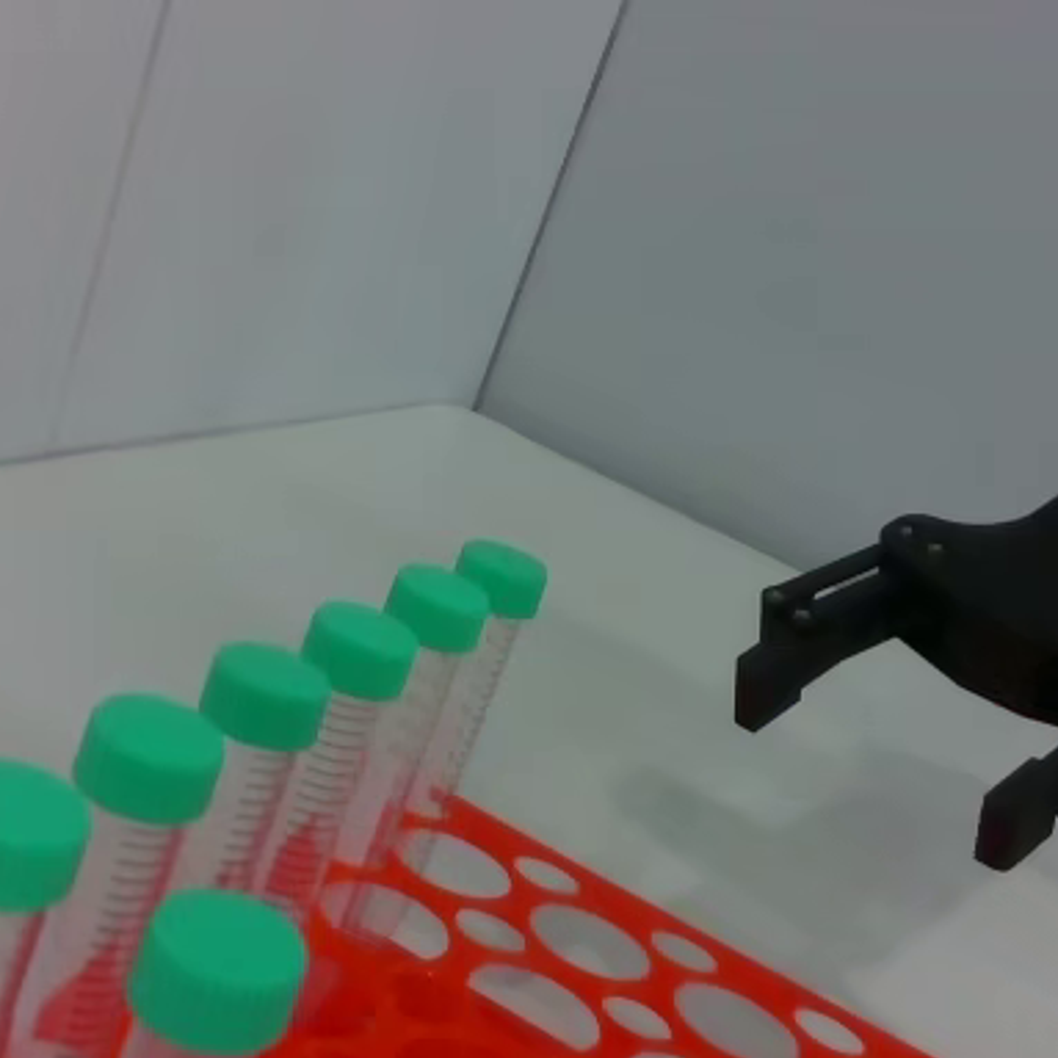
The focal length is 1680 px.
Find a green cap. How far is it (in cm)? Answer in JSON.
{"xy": [216, 982], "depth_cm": 19.5}
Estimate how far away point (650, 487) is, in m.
0.97
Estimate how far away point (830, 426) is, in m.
0.92
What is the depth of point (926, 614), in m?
0.44
